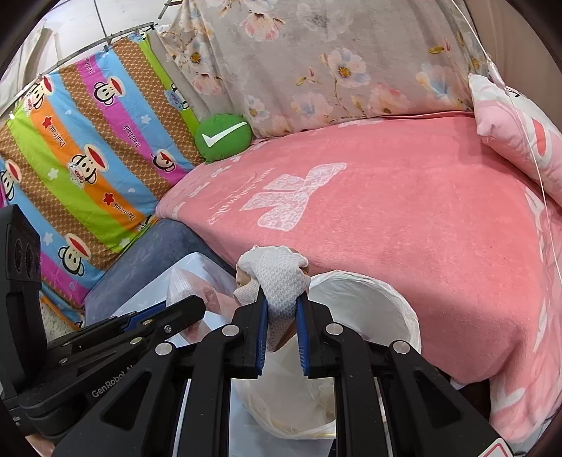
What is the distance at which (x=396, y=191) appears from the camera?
0.377 m

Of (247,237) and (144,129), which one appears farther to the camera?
(144,129)

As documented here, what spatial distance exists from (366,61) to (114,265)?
1477mm

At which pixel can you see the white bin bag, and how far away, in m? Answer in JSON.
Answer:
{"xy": [372, 299], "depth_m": 0.311}

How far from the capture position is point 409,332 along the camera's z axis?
0.705 feet

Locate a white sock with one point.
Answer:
(278, 278)

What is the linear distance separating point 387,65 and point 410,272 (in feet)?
2.312

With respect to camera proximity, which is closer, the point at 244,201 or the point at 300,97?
the point at 244,201

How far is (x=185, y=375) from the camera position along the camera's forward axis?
0.211 feet

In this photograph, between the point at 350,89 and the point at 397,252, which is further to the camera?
the point at 350,89

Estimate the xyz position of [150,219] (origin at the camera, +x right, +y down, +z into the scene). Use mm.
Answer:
(-759, -98, 1092)

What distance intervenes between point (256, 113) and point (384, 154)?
0.806m

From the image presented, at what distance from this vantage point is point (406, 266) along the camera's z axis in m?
0.261

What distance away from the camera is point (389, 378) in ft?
0.203

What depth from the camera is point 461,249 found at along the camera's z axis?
22.9 cm

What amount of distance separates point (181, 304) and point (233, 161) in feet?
3.367

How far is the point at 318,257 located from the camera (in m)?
0.355

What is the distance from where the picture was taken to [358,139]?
62.0 cm

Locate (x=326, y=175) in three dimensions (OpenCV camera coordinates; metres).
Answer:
(0.112, -0.157, 0.535)
